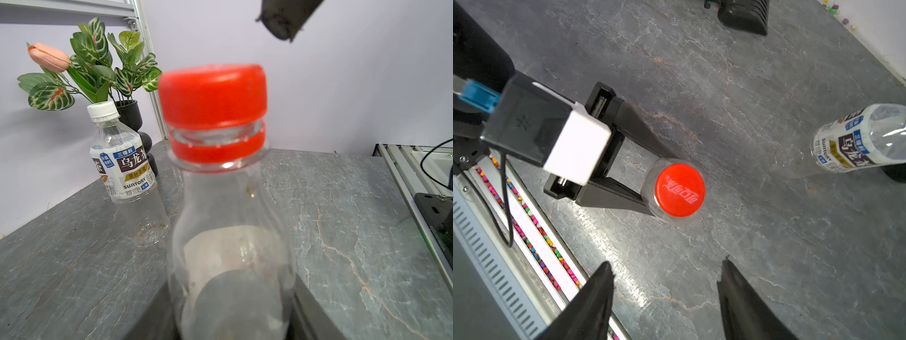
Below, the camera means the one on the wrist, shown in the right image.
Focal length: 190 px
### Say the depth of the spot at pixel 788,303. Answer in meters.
0.352 m

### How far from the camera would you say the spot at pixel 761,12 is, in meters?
0.394 m

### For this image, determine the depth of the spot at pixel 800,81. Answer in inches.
16.2 in

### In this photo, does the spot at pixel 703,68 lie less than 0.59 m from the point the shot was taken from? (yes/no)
yes

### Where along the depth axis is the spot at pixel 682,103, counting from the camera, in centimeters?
37.7 cm

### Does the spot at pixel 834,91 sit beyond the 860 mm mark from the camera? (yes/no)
no

